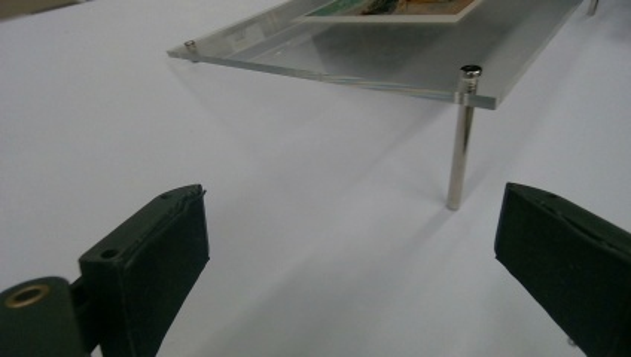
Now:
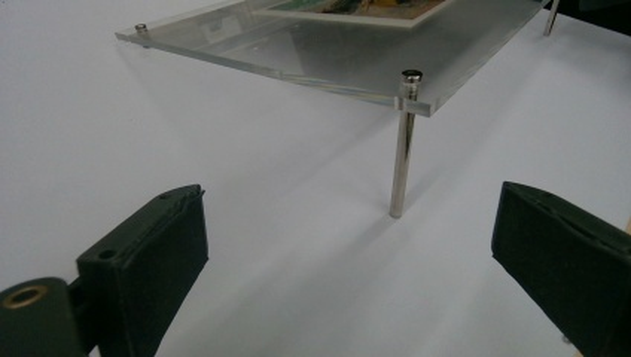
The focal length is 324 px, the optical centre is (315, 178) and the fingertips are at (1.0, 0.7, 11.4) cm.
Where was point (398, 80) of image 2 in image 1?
[456, 76]
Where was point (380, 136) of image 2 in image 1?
[430, 130]
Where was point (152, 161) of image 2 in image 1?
[214, 165]
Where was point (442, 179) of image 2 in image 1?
[497, 169]
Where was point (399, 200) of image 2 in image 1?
[457, 192]
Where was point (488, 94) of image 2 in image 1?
[535, 80]
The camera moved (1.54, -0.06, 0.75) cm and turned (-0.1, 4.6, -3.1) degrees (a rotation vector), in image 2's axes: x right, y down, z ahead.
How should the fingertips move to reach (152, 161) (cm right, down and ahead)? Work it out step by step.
Match in image 1: (214, 165)
Lens distortion: small
Corrected for the turn = (214, 165) rotated by (0.1, -4.6, 3.1) degrees = (186, 158)
Disparity in x = 186 - 152 = 34 px
Pixels from centre = 186 - 315 = -129 px
Depth = (focal length · move right - pixels from centre · move ahead) / disparity = (324 · 1.54 - (-129) · 0.75) / 34 = (498.96 - (-96.75)) / 34 = 595.71 / 34 = 17.5 cm
Right of the camera = (x - centre x) · depth / focal length = (152 - 315) · 17.5 / 324 = -8.8 cm
Down from the camera = (y - centre y) · depth / focal length = (161 - 178) · 17.5 / 324 = -0.9 cm
Offset = (right, down, depth) - fingertips = (-8.8, -0.9, 17.5) - (1.0, 0.7, 11.4) = (-9.8, -1.6, 6.1) cm
Is that point where the fingertips would close? no
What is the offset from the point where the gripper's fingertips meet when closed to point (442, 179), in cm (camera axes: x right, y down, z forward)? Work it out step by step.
Match in image 1: (497, 169)
Lens distortion: small
Corrected for the turn = (497, 169) rotated by (0.1, -4.6, 3.1) degrees = (464, 178)
Disparity in x = 464 - 442 = 22 px
Pixels from centre = 464 - 315 = 149 px
Depth = (focal length · move right - pixels from centre · move ahead) / disparity = (324 · 1.54 - 149 · 0.75) / 22 = (498.96 - 111.75) / 22 = 387.21 / 22 = 17.6 cm
Right of the camera = (x - centre x) · depth / focal length = (442 - 315) · 17.6 / 324 = 6.9 cm
Down from the camera = (y - centre y) · depth / focal length = (179 - 178) · 17.6 / 324 = 0.1 cm
Offset = (right, down, depth) - fingertips = (6.9, 0.1, 17.6) - (1.0, 0.7, 11.4) = (5.9, -0.6, 6.2) cm
Is that point where the fingertips would close? no
